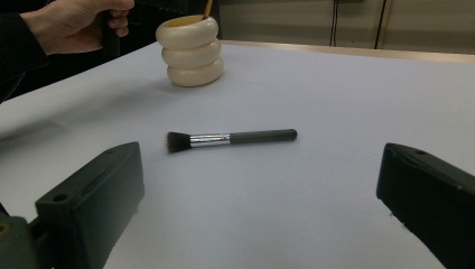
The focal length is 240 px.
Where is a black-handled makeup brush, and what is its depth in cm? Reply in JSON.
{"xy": [180, 141], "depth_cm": 27.8}
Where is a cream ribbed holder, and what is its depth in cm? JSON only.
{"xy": [185, 35], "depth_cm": 36.2}
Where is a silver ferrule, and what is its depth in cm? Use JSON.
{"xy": [199, 140], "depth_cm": 27.7}
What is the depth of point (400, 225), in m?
0.174
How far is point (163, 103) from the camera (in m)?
0.382
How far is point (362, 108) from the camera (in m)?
0.300
